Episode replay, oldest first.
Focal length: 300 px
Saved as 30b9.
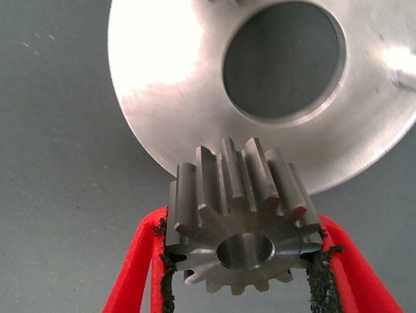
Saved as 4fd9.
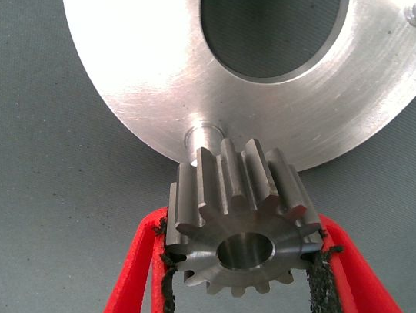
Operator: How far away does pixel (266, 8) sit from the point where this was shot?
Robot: 10.4cm
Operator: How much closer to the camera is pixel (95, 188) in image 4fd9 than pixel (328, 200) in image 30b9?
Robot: 2.7cm
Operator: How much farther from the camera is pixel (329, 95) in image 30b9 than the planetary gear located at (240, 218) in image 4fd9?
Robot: 5.6cm
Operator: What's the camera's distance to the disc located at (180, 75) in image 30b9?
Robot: 11.8cm
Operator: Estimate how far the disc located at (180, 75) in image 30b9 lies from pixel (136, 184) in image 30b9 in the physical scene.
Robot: 6.1cm
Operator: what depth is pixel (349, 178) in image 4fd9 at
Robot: 14.8cm
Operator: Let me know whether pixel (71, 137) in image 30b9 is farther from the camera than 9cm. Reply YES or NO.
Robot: YES
